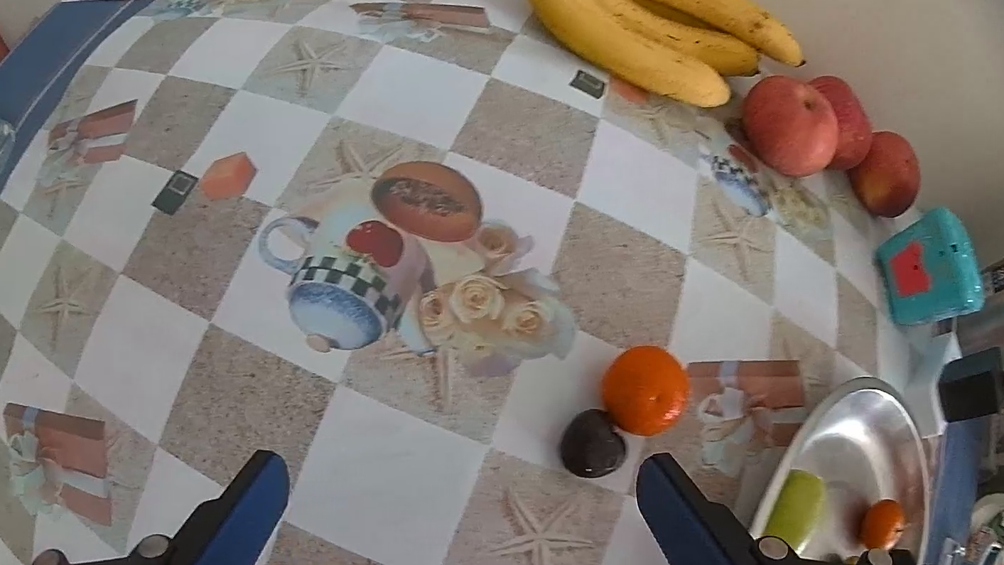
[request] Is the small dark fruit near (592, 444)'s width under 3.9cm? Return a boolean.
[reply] true
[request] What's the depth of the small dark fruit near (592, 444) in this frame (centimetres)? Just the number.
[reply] 15.7
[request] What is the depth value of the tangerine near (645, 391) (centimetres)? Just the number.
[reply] 15.4
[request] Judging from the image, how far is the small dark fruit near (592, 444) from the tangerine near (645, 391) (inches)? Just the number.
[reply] 1.1
